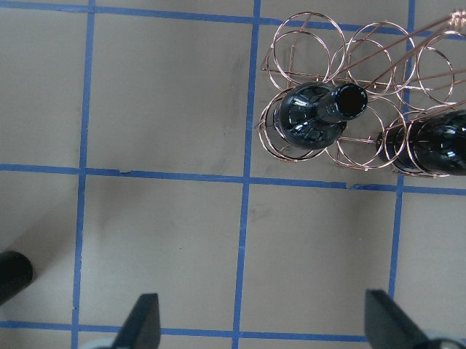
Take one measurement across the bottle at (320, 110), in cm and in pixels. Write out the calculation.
Physical size ≈ 6.6 cm
Opposite edges: (295, 87), (342, 131)
Apparent size = √((342 - 295)² + (131 - 87)²) = 64 px
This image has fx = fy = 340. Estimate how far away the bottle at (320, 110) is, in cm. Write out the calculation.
Distance from the camera = focal length × physical size / apparent size = 340 × 6.6 / 64 = 35.1 cm
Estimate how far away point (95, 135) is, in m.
0.500
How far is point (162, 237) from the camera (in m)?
0.511
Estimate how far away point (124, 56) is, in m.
0.496
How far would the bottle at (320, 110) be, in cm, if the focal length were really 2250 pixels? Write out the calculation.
Distance from the camera = focal length × physical size / apparent size = 2250 × 6.6 / 64 = 232.0 cm
